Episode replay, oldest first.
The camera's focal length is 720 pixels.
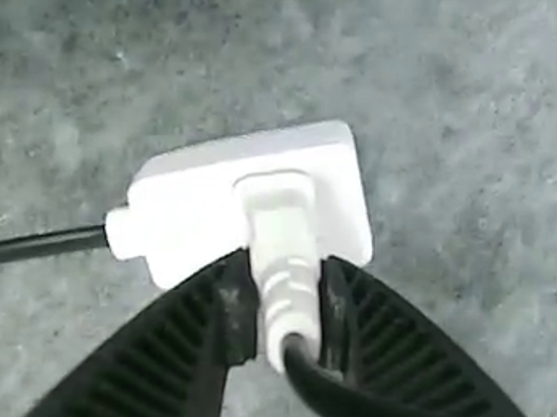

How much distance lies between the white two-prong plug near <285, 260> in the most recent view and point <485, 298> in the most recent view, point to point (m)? Approx. 0.086 metres.
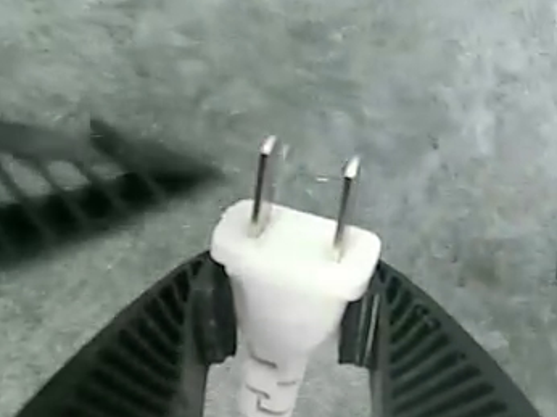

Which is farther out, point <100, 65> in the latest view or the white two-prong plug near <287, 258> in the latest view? Point <100, 65> in the latest view.
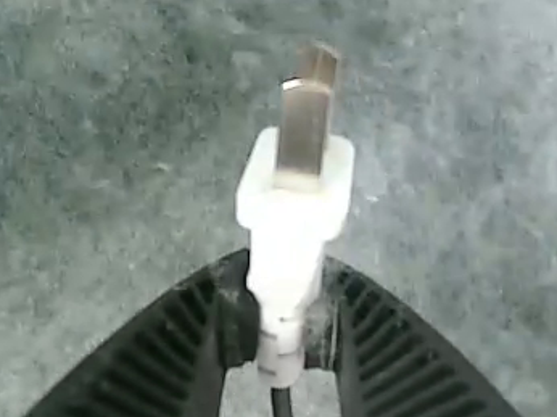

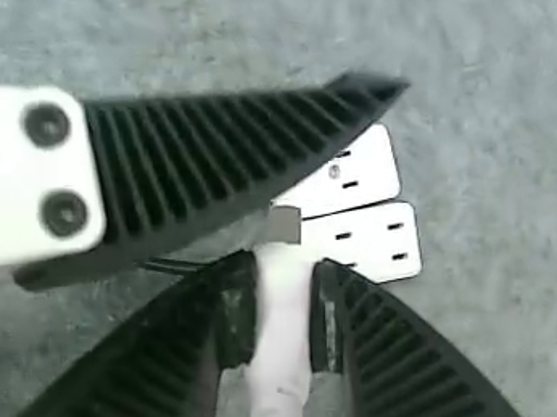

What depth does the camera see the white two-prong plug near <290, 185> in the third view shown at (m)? Approx. 0.099 metres.
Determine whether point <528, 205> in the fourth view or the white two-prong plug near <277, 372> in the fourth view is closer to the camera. The white two-prong plug near <277, 372> in the fourth view.
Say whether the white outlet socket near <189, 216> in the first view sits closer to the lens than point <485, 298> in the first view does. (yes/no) Yes.
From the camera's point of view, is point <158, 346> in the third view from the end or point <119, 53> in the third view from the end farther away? Point <119, 53> in the third view from the end.
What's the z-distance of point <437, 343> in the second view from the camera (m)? Approx. 0.106 metres.
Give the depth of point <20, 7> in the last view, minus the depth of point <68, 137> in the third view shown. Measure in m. 0.055 metres.
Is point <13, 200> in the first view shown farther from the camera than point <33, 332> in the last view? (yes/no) No.
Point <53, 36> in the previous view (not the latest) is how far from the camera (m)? Approx. 0.207 metres.
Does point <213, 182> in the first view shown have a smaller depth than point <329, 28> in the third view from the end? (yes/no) Yes.
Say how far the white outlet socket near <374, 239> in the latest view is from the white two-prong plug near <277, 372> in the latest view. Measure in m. Approx. 0.158 metres.
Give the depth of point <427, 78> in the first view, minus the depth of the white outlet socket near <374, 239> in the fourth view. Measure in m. -0.113 metres.
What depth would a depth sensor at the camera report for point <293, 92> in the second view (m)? Approx. 0.237 metres.
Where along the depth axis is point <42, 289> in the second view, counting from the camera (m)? Approx. 0.234 metres.
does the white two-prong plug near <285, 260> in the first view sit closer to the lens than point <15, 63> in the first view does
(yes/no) Yes.
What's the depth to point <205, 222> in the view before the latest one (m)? Approx. 0.216 metres.
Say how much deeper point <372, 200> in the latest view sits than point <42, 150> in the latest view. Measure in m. Approx. 0.189 metres.
